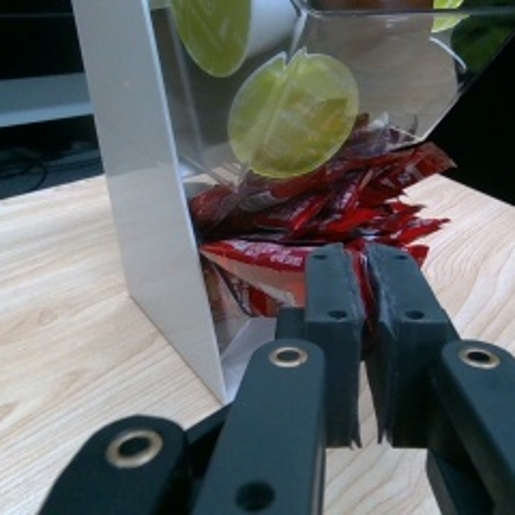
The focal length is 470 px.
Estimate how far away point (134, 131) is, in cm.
21.9
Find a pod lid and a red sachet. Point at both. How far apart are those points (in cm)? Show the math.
Pod lid: pixel (295, 114), depth ≈ 17.2 cm
Red sachet: pixel (256, 262), depth ≈ 16.7 cm
Offset in the image plane ≈ 5.6 cm
Depth offset = 17.2 − 16.7 = 0.5 cm
Distance = √(offset in the image plane² + depth offset²) = √(5.6² + 0.5²) = 5.6 cm
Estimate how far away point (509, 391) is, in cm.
6.3
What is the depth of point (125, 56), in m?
0.200
